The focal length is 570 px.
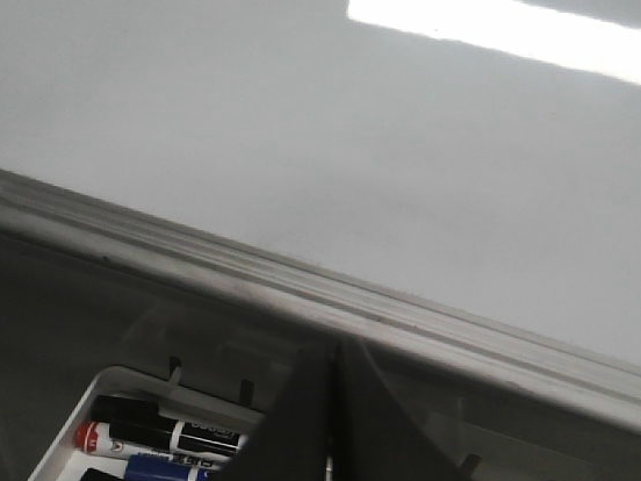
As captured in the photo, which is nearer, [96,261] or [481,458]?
[96,261]

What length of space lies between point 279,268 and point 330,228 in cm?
2.3

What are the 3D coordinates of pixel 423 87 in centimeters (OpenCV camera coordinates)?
(3.6, -5.4, 19.8)

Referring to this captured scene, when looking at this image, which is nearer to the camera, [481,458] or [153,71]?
[153,71]

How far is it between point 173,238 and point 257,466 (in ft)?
0.446

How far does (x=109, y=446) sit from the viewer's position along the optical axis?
0.299 meters

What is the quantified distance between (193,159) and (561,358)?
14.5 cm

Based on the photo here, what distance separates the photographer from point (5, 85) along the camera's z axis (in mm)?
214

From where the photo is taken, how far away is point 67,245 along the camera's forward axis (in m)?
0.196

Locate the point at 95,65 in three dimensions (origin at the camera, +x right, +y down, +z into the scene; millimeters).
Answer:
(-82, -64, 211)

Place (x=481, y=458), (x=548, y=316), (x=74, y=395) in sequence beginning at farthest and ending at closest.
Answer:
(x=74, y=395)
(x=481, y=458)
(x=548, y=316)

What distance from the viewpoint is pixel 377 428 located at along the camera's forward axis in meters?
0.081

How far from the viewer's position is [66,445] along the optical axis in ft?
0.982

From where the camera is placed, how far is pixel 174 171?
0.207m

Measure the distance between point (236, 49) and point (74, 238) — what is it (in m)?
0.087

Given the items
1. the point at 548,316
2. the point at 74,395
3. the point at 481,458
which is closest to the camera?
the point at 548,316

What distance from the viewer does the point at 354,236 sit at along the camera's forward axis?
0.654ft

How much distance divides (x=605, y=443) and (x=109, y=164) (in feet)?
0.677

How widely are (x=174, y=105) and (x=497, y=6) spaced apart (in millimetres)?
120

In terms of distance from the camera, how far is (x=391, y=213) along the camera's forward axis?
0.650ft

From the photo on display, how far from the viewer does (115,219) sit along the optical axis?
0.660ft

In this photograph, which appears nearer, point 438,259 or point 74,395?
point 438,259

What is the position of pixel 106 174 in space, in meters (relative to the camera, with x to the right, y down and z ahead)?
(-0.077, -0.024, 0.209)
